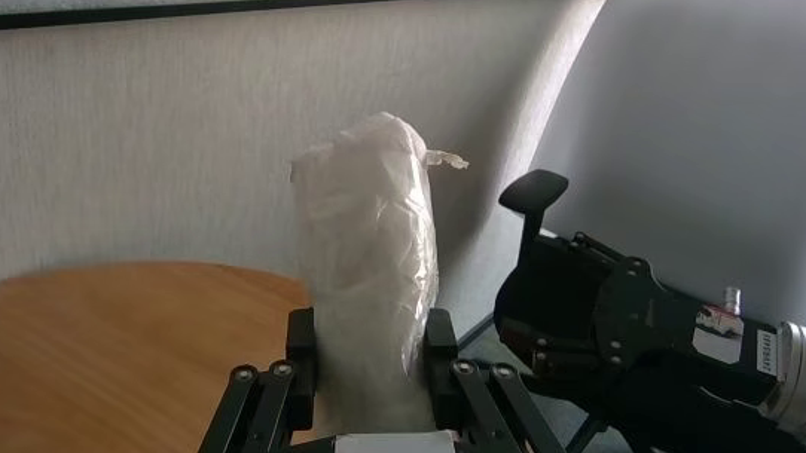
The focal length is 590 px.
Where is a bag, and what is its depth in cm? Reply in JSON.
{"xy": [366, 269], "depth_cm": 16.6}
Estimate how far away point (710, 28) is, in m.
1.091
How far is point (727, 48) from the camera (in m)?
1.072
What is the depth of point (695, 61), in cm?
110.7
